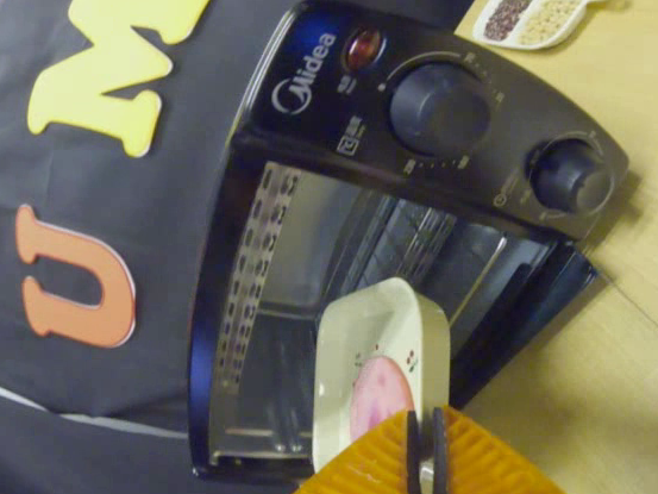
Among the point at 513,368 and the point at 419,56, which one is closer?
the point at 419,56

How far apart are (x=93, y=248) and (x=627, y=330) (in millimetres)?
782

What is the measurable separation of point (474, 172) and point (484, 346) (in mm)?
136

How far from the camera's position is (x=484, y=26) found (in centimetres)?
33.1

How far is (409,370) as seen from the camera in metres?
0.153

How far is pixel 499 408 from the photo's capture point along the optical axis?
0.751 ft

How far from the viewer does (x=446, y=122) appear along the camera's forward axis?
110 mm

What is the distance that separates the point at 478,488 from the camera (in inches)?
3.04

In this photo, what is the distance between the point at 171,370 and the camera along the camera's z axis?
32.09 inches

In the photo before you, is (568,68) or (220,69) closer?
(568,68)

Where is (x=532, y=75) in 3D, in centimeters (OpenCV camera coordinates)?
(7.4, -7.8, 12.0)

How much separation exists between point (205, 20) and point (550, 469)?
0.712 meters

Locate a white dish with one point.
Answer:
(380, 343)

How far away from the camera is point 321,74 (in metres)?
0.112

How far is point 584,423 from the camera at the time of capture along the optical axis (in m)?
0.162

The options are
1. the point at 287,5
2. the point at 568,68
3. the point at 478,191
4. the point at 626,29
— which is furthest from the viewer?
the point at 287,5

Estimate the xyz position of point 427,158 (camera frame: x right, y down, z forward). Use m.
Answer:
(0.035, -0.037, 0.135)

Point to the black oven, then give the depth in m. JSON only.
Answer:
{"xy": [415, 183], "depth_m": 0.141}

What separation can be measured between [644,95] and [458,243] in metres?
0.174
